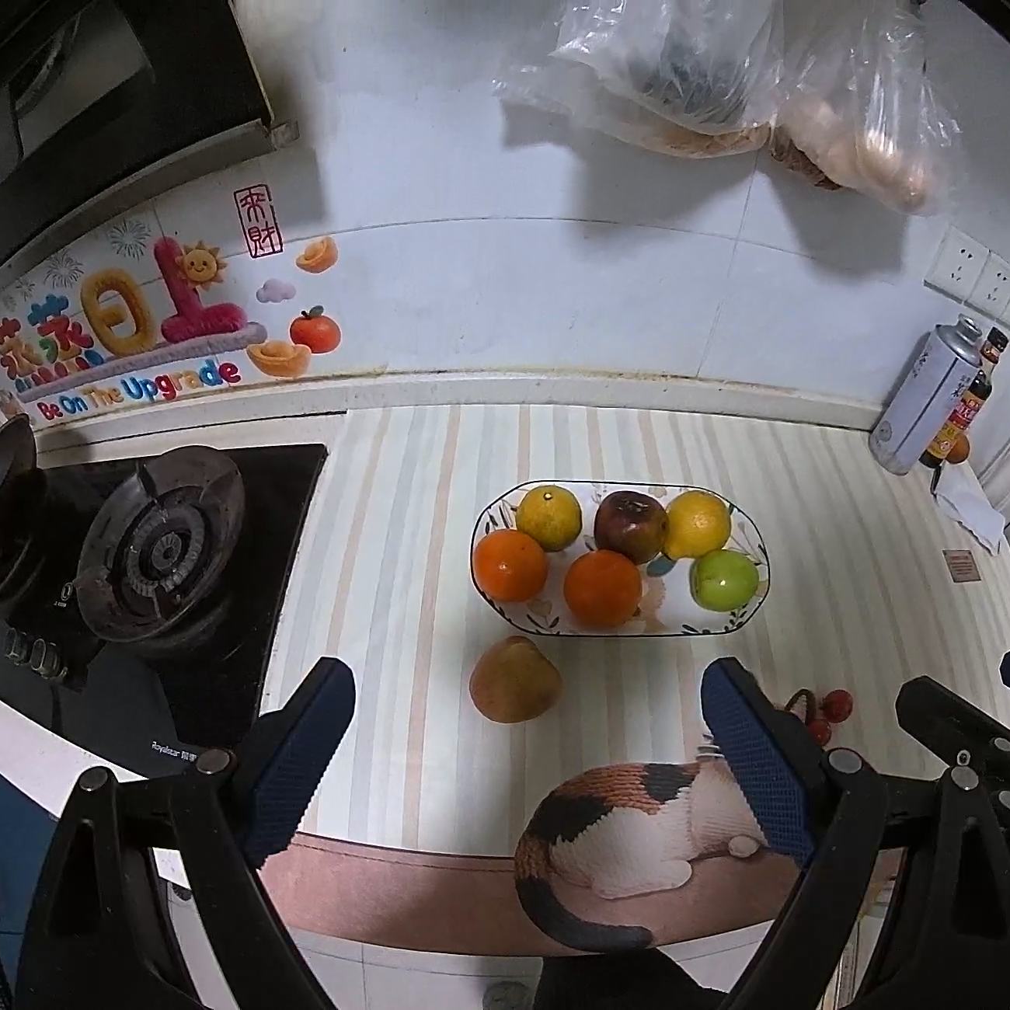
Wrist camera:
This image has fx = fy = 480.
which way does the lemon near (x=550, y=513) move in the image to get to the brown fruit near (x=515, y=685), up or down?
down
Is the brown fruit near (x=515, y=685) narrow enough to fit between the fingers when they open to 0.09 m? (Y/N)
Y
